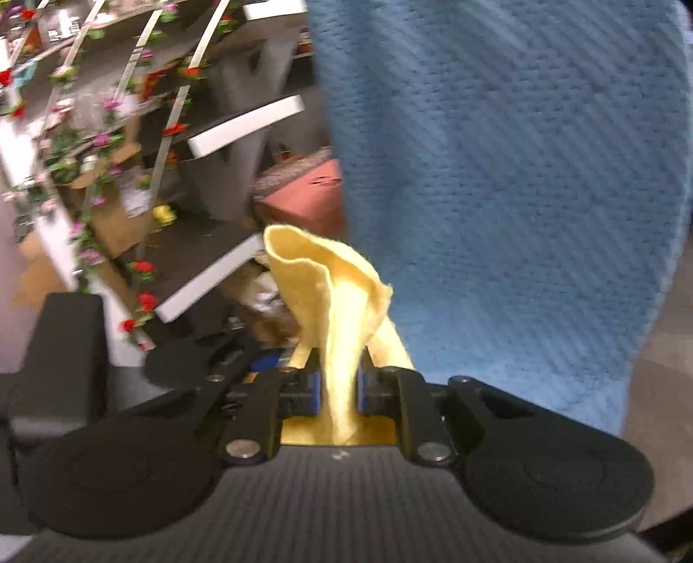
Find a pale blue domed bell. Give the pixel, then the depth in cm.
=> Not in the image.
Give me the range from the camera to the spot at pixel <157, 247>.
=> Roughly 68.6 cm.
